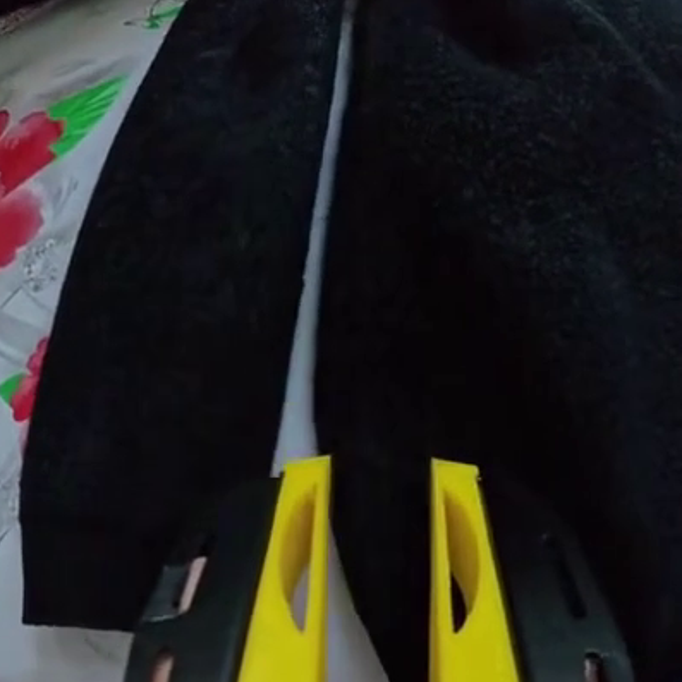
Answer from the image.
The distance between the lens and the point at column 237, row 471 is 211 mm.
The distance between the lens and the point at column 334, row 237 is 242 mm.
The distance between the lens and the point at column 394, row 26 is 262 mm.
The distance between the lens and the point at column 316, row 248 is 254 mm.
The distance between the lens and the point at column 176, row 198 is 259 mm.
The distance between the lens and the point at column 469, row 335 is 206 mm.
